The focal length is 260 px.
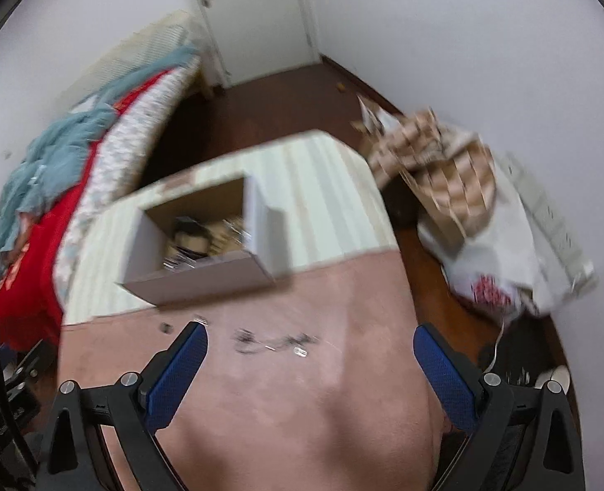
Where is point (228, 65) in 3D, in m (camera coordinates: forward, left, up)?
(1.791, 0.663, 1.609)

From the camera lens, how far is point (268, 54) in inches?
70.62

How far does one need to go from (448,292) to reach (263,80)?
215.2 centimetres

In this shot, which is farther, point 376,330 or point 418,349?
point 376,330

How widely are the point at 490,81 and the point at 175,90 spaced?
138.6 centimetres

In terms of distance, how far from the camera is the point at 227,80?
1.920m

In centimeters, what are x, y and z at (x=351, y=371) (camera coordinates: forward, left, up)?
(22.1, -4.7, -12.1)

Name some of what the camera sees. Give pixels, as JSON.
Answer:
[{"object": "chain", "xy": [270, 342]}]

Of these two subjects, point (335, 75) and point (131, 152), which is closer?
point (131, 152)

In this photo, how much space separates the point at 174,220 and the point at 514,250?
72.9cm

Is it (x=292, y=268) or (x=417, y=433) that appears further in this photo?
(x=292, y=268)

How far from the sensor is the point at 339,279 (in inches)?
10.88

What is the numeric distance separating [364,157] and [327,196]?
0.563 m

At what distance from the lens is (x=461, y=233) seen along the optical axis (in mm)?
540

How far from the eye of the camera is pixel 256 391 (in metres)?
0.224

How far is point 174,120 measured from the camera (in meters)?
1.798

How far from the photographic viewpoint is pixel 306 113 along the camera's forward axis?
4.506ft

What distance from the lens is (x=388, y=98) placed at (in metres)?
1.163
